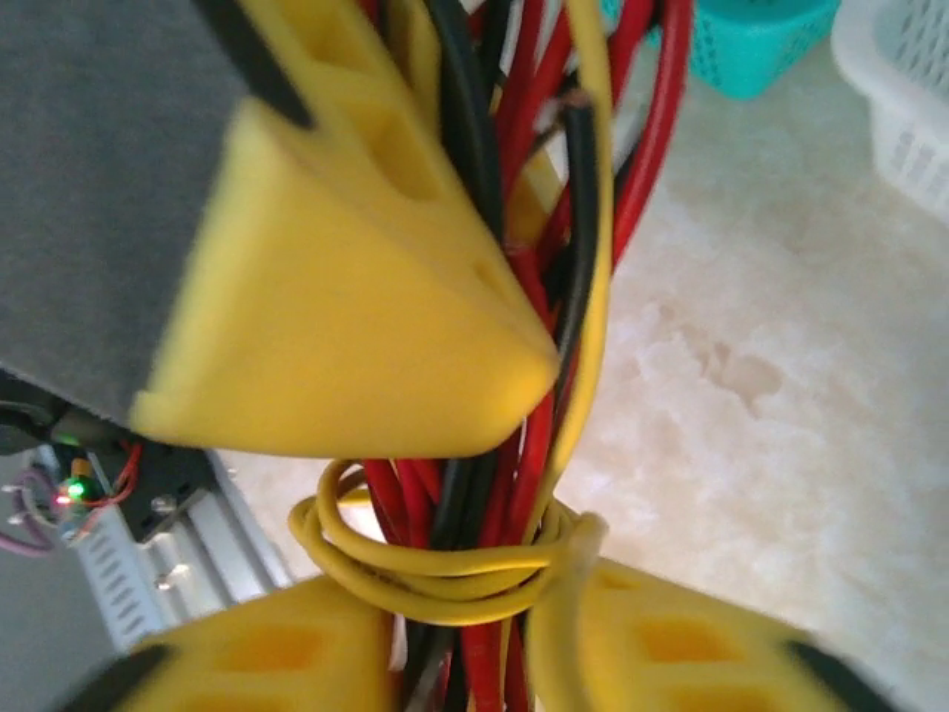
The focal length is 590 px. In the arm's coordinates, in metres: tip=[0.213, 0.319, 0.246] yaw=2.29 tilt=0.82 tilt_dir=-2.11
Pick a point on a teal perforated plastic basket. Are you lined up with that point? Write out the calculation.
Teal perforated plastic basket: pixel (746, 40)
Going straight down, the gripper lands at: (478, 582)
Error right in the picture ≈ 0.086 m
Error up in the picture ≈ 0.226 m
Picture right, in the arm's axes = (cos(yaw), sin(yaw)) = (cos(2.29), sin(2.29)) = (-0.659, 0.752)
Picture up, in the arm's axes = (-sin(yaw), cos(yaw)) = (-0.752, -0.659)
Move = error right × picture right + error up × picture up = 0.086 × (-0.659, 0.752) + 0.226 × (-0.752, -0.659) = (-0.227, -0.084) m
New position = tip + move = (0.213, 0.319) + (-0.227, -0.084) = (-0.014, 0.235) m
Distance to move = √((-0.227)² + (-0.084)²) = 0.242 m
Lined up (within 0.02 m)? 0.242 ≥ 0.02, so no
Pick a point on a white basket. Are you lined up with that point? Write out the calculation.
White basket: pixel (891, 43)
Going straight down, the gripper lands at: (478, 582)
Error right in the picture ≈ 0.144 m
Error up in the picture ≈ 0.215 m
Picture right, in the arm's axes = (cos(yaw), sin(yaw)) = (cos(2.29), sin(2.29)) = (-0.659, 0.752)
Picture up, in the arm's axes = (-sin(yaw), cos(yaw)) = (-0.752, -0.659)
Move = error right × picture right + error up × picture up = 0.144 × (-0.659, 0.752) + 0.215 × (-0.752, -0.659) = (-0.257, -0.033) m
New position = tip + move = (0.213, 0.319) + (-0.257, -0.033) = (-0.044, 0.286) m
Distance to move = √((-0.257)² + (-0.033)²) = 0.259 m
Lined up (within 0.02 m)? 0.259 ≥ 0.02, so no
